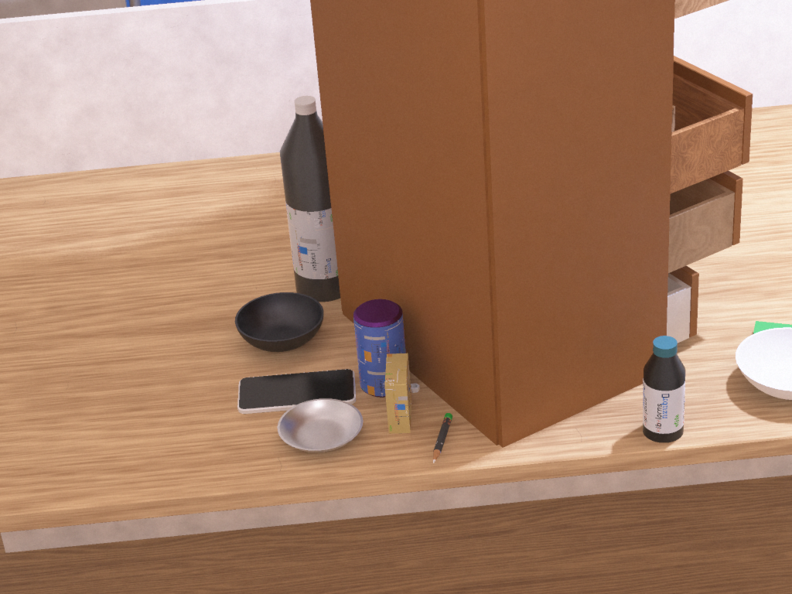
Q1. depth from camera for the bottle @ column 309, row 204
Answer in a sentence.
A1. It's 7.7 feet away.

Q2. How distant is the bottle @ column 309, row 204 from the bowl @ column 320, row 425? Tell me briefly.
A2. Estimated: 1.1 feet.

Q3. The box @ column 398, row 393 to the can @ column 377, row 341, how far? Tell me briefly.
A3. Somewhere around 0.3 feet.

